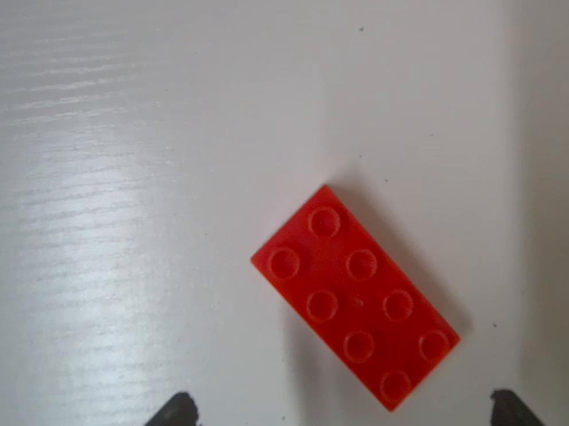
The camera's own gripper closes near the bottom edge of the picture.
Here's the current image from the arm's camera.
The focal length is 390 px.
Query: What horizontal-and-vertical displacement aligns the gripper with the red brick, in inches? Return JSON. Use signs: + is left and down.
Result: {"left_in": -0.2, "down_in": -0.4}
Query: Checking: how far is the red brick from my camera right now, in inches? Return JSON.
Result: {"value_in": 4.6}
